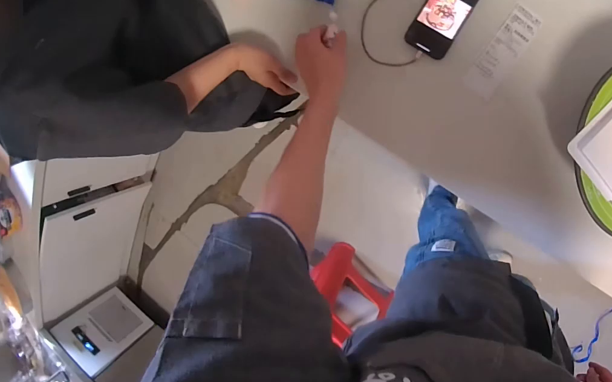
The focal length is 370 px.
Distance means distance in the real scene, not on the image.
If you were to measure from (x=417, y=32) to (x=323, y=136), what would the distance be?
0.247 metres

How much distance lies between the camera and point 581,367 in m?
1.342

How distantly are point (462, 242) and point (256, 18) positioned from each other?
551 mm

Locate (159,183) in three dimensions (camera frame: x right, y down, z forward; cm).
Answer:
(-74.6, -2.5, 178.4)

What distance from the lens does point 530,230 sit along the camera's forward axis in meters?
0.556

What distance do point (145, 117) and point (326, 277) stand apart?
0.957m

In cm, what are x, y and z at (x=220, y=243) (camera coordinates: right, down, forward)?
(-7.4, 4.5, 31.3)

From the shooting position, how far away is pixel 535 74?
491 millimetres

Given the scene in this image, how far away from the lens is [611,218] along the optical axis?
39.4cm

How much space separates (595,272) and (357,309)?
106.8 cm

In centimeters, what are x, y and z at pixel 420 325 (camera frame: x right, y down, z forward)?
(11.5, 14.5, 36.4)

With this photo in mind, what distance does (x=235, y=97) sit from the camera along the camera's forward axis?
703 millimetres

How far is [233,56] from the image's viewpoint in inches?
23.16

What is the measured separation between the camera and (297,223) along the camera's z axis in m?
0.413

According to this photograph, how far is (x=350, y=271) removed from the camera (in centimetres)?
140.3

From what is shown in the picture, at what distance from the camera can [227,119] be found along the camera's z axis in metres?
0.721
